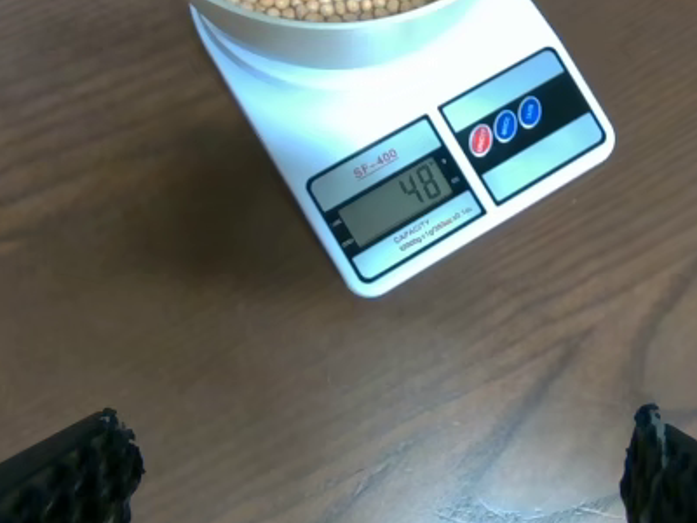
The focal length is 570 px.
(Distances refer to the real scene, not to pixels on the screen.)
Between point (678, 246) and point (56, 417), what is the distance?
31.3 centimetres

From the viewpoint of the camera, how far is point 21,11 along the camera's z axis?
1.006ft

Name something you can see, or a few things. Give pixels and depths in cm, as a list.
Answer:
- scale [417,183]: 26.7 cm

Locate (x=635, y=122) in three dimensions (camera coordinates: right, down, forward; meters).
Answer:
(0.154, -0.074, 0.291)

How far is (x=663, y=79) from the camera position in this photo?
29.5 cm

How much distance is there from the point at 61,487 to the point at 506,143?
238 millimetres

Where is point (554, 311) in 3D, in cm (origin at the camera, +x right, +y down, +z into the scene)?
(10.3, 2.5, 27.4)

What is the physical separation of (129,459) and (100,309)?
0.633 feet

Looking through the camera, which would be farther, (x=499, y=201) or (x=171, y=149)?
(x=171, y=149)

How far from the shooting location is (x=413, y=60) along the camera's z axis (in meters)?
0.244

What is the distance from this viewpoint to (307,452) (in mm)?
264

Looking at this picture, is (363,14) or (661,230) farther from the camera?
(661,230)

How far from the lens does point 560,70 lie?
273 millimetres

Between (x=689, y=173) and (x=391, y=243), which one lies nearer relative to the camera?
(x=391, y=243)

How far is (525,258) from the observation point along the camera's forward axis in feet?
0.915

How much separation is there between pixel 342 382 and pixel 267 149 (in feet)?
0.379

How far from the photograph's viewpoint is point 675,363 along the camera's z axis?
0.268m

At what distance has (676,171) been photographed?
0.285 meters
